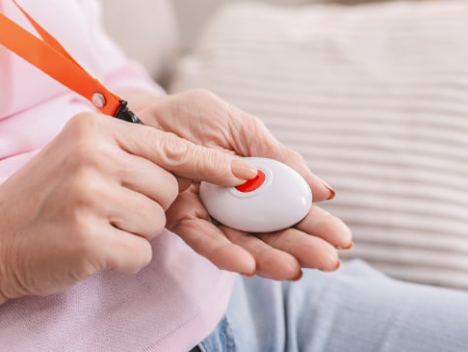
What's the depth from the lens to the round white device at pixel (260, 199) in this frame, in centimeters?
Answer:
about 54.5 centimeters
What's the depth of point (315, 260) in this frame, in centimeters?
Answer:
about 51.6 centimeters
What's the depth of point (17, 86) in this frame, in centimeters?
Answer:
about 57.0 centimeters
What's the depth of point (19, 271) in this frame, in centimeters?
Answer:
about 49.5 centimeters
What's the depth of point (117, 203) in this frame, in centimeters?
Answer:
about 48.5 centimeters
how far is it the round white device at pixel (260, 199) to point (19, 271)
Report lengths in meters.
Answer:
about 0.130 meters
